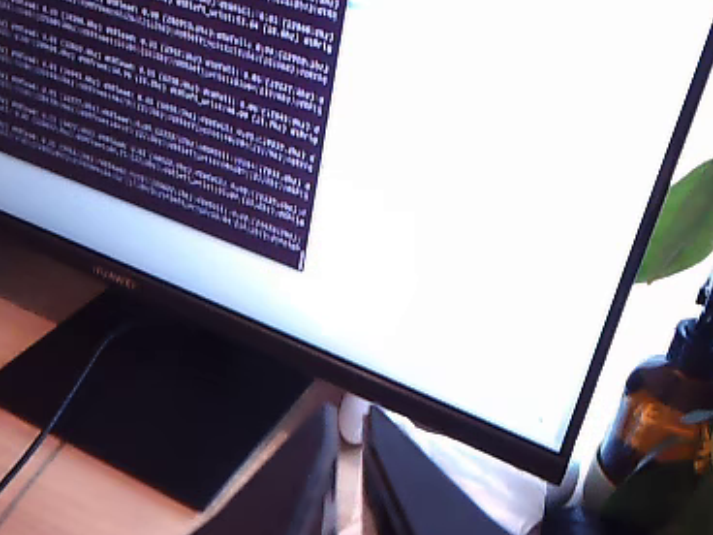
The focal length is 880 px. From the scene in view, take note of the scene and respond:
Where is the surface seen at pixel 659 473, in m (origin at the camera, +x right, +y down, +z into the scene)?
(0.172, 0.117, 0.512)

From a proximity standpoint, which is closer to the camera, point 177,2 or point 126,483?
point 177,2

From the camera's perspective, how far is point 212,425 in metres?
0.591

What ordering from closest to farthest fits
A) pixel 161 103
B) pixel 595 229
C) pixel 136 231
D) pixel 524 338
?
pixel 595 229, pixel 524 338, pixel 161 103, pixel 136 231

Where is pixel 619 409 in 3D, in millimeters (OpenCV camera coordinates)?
(157, 85, 536)

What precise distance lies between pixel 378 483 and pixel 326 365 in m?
0.378

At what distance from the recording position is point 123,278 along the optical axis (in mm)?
525

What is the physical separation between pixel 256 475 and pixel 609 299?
0.322 metres

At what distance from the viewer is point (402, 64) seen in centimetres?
40.1

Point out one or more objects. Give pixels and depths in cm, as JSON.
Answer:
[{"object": "monitor", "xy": [285, 68], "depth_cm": 42.7}, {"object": "brown bottle", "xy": [663, 415], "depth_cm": 50.0}]

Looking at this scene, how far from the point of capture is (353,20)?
403 millimetres

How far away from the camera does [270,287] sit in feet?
1.576

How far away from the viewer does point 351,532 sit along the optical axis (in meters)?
0.525

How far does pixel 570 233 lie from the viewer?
1.304ft

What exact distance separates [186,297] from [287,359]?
0.231 ft

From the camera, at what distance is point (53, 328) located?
0.660 metres

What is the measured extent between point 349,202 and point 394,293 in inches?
2.04

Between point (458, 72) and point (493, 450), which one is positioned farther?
point (493, 450)
